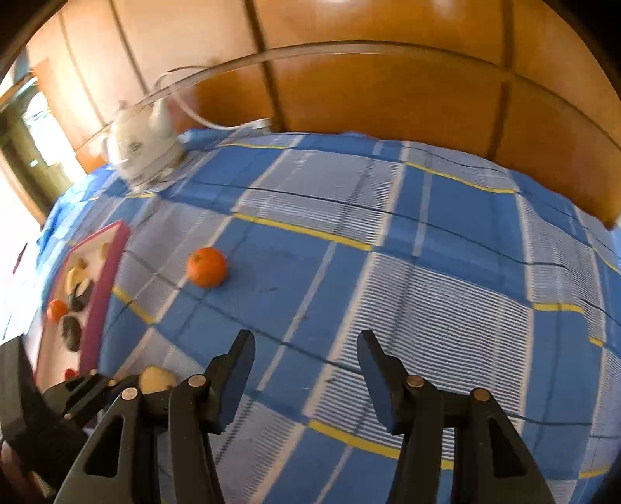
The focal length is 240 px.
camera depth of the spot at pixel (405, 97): 266 millimeters.
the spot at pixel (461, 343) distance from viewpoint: 152 millimeters.
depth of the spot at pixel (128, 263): 232 millimeters.
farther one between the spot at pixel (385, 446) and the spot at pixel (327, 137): The spot at pixel (327, 137).
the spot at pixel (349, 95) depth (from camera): 301 millimeters.
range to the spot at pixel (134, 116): 285 millimeters.
